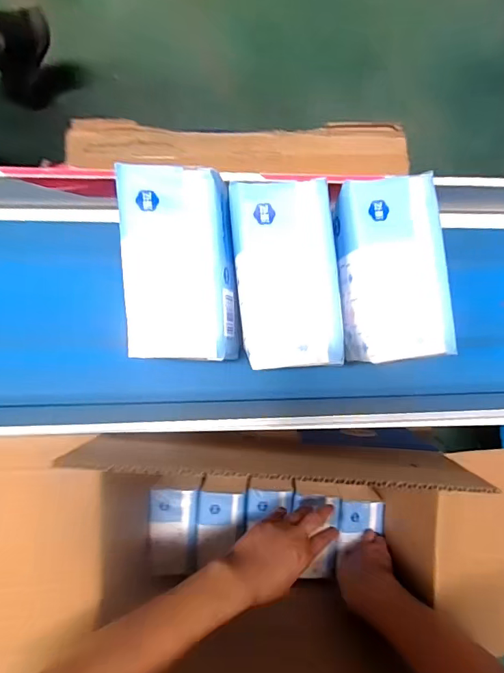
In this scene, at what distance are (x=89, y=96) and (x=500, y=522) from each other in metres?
1.258

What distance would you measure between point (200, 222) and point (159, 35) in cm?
105.9

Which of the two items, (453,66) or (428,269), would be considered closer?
(428,269)

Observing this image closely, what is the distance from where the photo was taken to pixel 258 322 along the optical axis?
30.3 centimetres

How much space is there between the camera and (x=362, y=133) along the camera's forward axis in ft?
2.378

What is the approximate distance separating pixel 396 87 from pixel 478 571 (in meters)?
1.140

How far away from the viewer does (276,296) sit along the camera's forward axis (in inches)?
11.81

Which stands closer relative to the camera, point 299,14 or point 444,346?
point 444,346

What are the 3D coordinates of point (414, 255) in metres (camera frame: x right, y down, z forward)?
(0.110, -0.051, 0.296)

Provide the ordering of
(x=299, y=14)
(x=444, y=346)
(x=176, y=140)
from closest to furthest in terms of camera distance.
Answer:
(x=444, y=346), (x=176, y=140), (x=299, y=14)

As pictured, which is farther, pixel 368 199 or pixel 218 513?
pixel 218 513

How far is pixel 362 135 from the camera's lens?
72.4 cm

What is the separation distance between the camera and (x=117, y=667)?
0.320 meters

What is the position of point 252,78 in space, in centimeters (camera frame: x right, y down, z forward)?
(1.9, -61.4, 118.4)

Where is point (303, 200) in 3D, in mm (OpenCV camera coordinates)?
(36, -84, 297)

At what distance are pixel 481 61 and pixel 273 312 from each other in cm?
119.8

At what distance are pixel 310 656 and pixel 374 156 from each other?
2.251 feet

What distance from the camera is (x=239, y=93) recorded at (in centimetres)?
121.0

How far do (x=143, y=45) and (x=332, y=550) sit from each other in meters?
1.151

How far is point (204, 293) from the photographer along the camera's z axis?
30.1cm

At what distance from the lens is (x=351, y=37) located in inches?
43.65

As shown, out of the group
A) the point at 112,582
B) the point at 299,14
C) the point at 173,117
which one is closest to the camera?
the point at 112,582

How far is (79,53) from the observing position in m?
1.126
